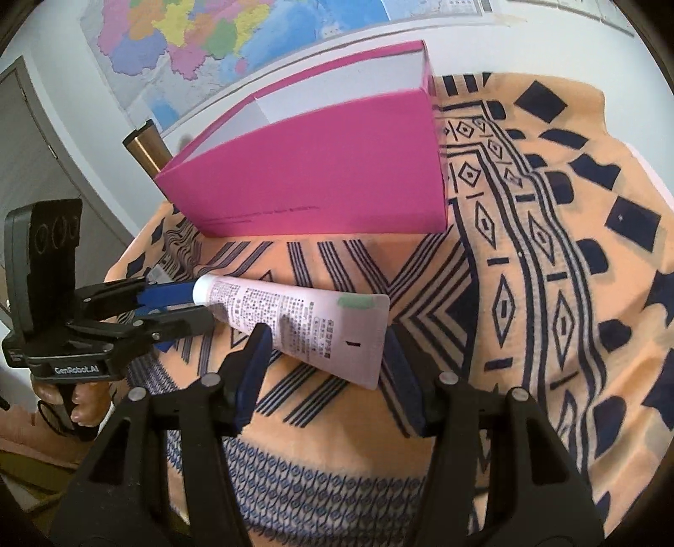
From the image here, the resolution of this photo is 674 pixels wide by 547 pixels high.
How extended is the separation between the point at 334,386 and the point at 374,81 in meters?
0.358

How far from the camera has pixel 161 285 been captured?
17.7 cm

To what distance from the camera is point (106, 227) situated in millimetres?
1045

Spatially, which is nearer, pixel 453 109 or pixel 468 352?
pixel 468 352

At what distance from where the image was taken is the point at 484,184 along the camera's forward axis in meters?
0.180

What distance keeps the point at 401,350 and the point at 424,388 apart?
2.4cm

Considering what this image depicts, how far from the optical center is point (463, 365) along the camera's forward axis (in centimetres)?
11.1

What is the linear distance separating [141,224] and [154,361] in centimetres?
133.8

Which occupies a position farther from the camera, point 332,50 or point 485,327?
point 332,50

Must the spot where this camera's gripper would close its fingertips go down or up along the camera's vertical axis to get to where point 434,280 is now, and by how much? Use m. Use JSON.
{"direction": "up", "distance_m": 0.026}

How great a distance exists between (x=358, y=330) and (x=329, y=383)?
0.041 m

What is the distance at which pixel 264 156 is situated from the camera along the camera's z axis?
16.7cm

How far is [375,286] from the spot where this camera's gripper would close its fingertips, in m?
0.053

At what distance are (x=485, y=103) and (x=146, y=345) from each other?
43.0 cm

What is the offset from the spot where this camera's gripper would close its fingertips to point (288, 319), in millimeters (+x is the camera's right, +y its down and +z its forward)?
(-21, -8, 4)

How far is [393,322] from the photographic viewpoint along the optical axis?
5.73 inches

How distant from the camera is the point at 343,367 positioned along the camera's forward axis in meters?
0.122

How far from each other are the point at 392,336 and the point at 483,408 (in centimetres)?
5.2

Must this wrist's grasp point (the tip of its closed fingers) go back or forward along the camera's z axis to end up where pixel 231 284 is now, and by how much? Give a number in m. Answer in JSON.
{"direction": "forward", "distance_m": 0.036}

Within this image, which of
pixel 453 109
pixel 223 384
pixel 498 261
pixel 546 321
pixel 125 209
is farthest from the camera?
pixel 125 209

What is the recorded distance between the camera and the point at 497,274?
134mm

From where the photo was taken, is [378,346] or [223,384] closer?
[223,384]

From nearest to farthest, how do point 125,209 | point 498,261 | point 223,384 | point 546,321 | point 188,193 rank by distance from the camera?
point 223,384 < point 546,321 < point 498,261 < point 188,193 < point 125,209

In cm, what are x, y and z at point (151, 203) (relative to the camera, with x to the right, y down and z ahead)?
(-79.0, -27.2, 95.2)

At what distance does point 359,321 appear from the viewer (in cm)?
12.2

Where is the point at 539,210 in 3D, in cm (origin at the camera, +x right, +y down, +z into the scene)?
(15.9, -4.0, 14.2)

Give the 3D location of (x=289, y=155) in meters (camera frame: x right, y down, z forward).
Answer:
(-0.025, -0.072, 0.161)
